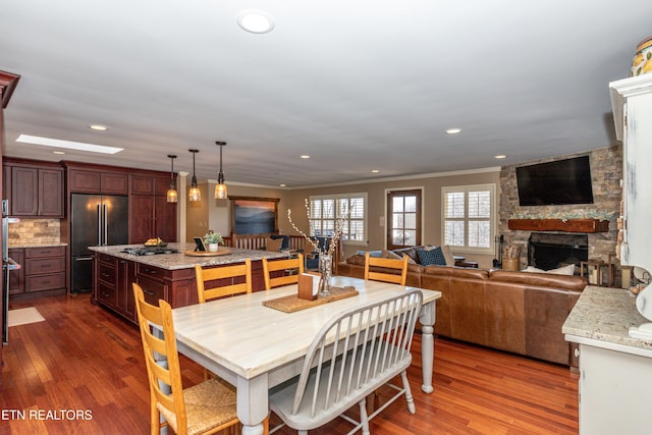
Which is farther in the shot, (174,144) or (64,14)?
(174,144)

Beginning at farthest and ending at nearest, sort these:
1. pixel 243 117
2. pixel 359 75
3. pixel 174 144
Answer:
pixel 174 144 > pixel 243 117 > pixel 359 75

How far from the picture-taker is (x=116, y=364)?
3.11 meters

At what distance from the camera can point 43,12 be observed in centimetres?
161

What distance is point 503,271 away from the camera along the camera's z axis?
11.2ft

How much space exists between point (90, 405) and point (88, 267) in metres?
4.24

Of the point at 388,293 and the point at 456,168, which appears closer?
the point at 388,293

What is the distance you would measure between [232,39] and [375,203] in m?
7.07

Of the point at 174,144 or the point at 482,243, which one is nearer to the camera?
the point at 174,144

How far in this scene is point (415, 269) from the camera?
3875 mm

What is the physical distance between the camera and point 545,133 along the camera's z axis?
402 centimetres

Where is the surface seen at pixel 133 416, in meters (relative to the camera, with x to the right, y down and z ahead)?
(-1.29, 1.33, 2.31)

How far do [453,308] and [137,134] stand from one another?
13.0 feet

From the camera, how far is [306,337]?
5.24 feet

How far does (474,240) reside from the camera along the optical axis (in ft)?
22.8

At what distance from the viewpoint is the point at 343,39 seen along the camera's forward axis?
1.86 meters

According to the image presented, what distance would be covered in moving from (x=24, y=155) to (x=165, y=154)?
7.53ft

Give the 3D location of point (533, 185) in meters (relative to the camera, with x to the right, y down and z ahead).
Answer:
(3.54, -0.54, 5.91)

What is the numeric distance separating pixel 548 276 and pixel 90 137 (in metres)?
5.02

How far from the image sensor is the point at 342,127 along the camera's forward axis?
366 centimetres

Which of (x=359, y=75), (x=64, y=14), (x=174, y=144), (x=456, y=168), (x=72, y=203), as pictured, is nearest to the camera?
(x=64, y=14)

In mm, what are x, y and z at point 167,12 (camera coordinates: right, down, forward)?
(-738, -954, 1610)

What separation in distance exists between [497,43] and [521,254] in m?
5.29
